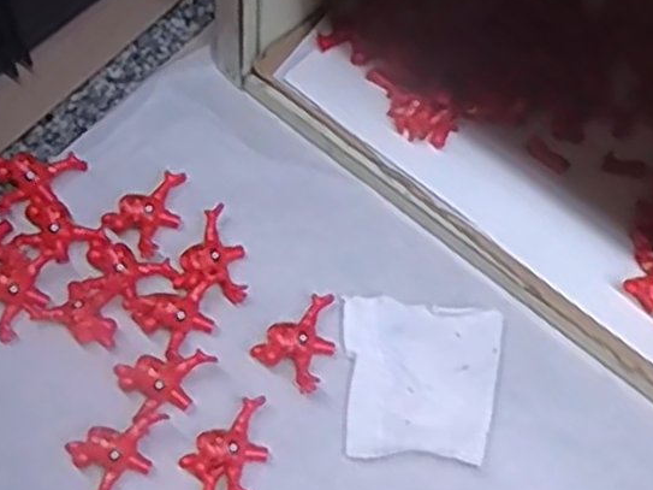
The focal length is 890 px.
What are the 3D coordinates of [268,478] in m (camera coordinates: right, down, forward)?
(-0.026, 0.105, 0.398)

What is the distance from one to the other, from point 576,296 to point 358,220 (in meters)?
0.111

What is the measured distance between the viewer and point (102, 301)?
42.2 cm

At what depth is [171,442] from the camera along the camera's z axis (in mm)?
398

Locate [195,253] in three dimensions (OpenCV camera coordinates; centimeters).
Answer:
(-6.4, 0.4, 43.1)

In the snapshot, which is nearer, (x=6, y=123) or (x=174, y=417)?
(x=174, y=417)

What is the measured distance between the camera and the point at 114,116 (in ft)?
1.549

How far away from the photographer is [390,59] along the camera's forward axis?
48.0 cm

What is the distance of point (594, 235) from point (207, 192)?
19.4cm

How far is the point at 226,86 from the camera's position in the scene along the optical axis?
0.488 m

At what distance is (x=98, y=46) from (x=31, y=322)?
0.165 meters

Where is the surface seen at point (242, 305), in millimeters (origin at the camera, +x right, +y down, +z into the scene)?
(-42, 30, 435)

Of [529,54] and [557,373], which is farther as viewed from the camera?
[529,54]

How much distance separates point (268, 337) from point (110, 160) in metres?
0.132

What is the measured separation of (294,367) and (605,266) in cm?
15.7

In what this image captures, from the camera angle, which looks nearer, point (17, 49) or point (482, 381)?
point (482, 381)

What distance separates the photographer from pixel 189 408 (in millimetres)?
407

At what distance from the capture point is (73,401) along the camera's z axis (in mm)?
406

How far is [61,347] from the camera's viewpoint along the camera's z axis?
41.7cm

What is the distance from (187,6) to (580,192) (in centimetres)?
24.2

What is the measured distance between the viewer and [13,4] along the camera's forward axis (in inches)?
17.30
